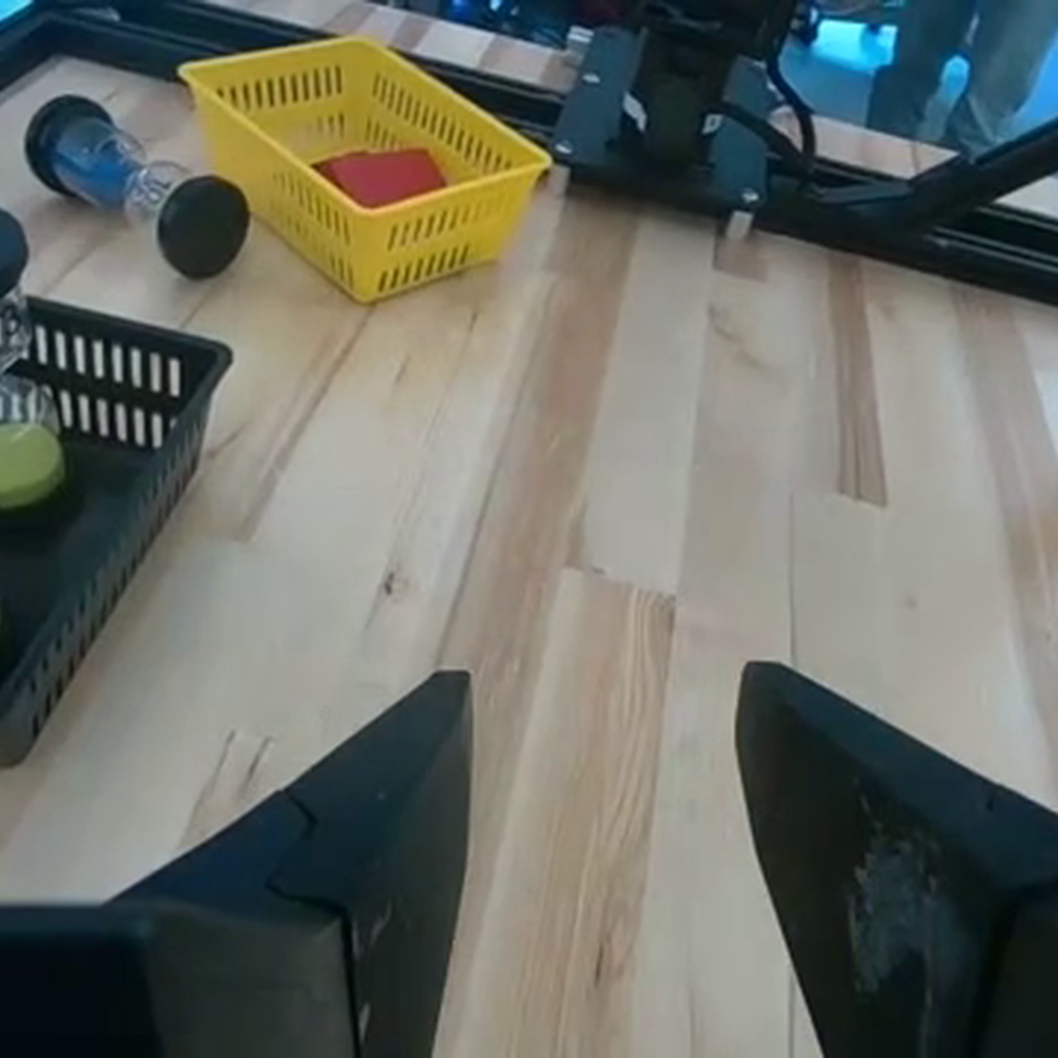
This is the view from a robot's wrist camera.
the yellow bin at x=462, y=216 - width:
17.1 centimetres
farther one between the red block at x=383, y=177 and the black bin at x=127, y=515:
the red block
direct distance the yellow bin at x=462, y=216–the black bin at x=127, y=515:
22.3 centimetres
